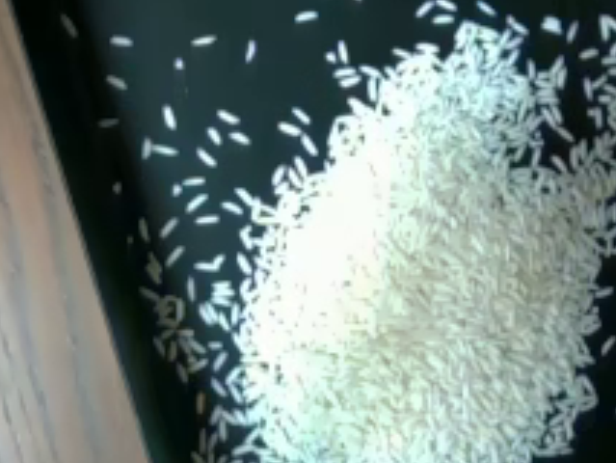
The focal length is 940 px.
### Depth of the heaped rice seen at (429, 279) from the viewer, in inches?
Estimated at 11in.

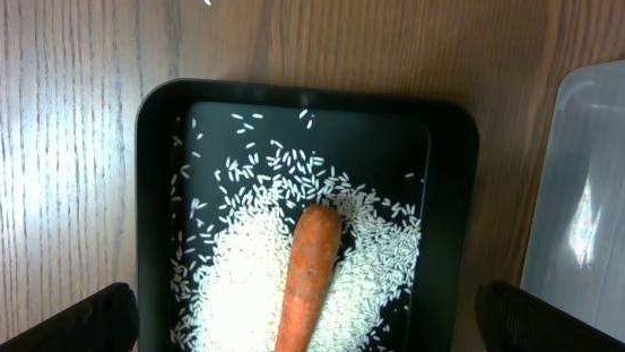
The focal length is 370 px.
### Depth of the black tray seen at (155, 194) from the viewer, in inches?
Estimated at 8in.

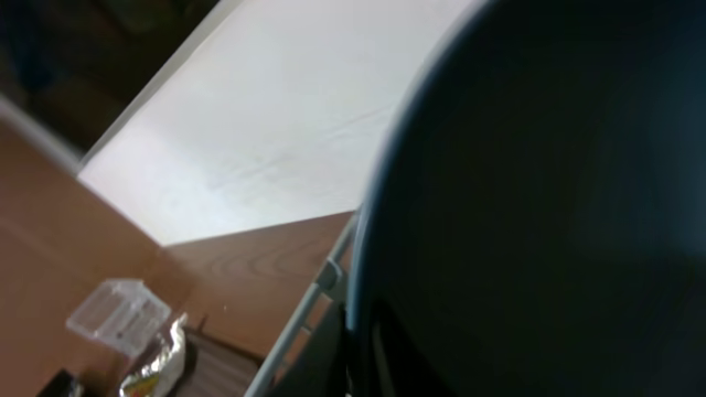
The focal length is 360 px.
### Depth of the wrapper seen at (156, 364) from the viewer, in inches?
Estimated at 23in.

